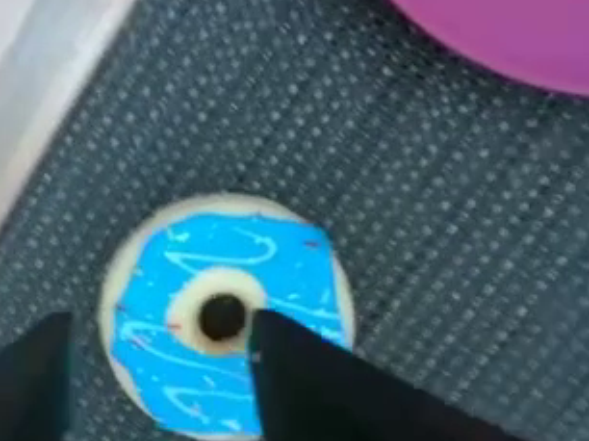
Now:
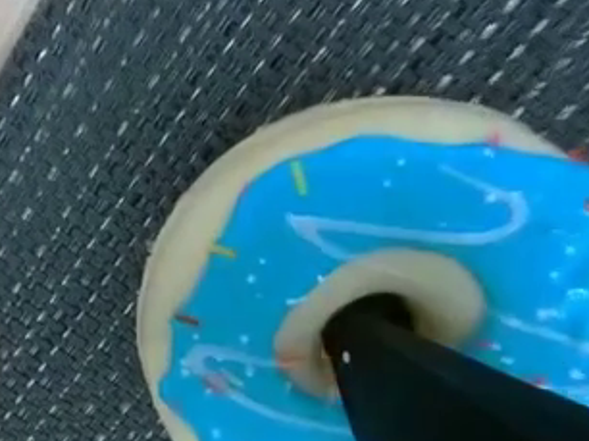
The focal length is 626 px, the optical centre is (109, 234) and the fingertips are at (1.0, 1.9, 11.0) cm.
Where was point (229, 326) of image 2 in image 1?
[142, 310]
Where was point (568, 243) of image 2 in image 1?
[298, 261]
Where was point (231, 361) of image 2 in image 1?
[145, 329]
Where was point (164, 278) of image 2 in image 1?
[110, 289]
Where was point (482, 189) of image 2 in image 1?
[253, 237]
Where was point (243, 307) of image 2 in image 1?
[147, 299]
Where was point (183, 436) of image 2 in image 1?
[123, 374]
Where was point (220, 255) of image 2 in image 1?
[136, 273]
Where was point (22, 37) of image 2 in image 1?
[36, 168]
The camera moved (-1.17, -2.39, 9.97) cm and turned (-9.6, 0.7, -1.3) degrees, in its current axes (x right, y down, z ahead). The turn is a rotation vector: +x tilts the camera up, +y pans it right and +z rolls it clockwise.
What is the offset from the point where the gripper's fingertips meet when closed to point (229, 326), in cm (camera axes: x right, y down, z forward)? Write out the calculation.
In image 1: (142, 310)
Lens distortion: small
Corrected for the turn = (142, 310) rotated by (9.6, -0.7, 1.3) degrees = (134, 205)
Disparity in y = 205 − 326 = -121 px
Pixels from centre = 205 − 234 = -29 px
Depth = (focal length × move down − pixels from centre × move ahead) ÷ disparity = (626 × (-2.39) − (-29) × 9.97) ÷ (-121) = (-1496.14 − (-289.13)) ÷ (-121) = -1207.01 ÷ (-121) = 10.0 cm
Right of the camera = (x − centre x) × depth ÷ focal length = (229 − 109) × 10.0 ÷ 626 = 1.9 cm
Down from the camera = (y − centre y) × depth ÷ focal length = (326 − 234) × 10.0 ÷ 626 = 1.5 cm
From the fingertips = (right, down, depth) − fingertips = (1.9, 1.5, 10.0) − (1.0, 1.9, 11.0) = (0.9, -0.4, -1.0) cm
Would closing now pinch that exact spot? yes
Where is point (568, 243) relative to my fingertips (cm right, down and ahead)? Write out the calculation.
In image 1: (298, 261)
Lens distortion: small
Corrected for the turn = (298, 261) rotated by (9.6, -0.7, 1.3) degrees = (291, 160)
Disparity in x = 291 − 568 = -277 px
Pixels from centre = 291 − 109 = 182 px
Depth = (focal length × move right − pixels from centre × move ahead) ÷ disparity = (626 × (-1.17) − 182 × 9.97) ÷ (-277) = (-732.42 − 1814.54) ÷ (-277) = -2546.96 ÷ (-277) = 9.2 cm
Right of the camera = (x − centre x) × depth ÷ focal length = (568 − 109) × 9.2 ÷ 626 = 6.7 cm
Down from the camera = (y − centre y) × depth ÷ focal length = (243 − 234) × 9.2 ÷ 626 = 0.1 cm
From the fingertips = (right, down, depth) − fingertips = (6.7, 0.1, 9.2) − (1.0, 1.9, 11.0) = (5.7, -1.8, -1.8) cm
Would closing now pinch that exact spot? no
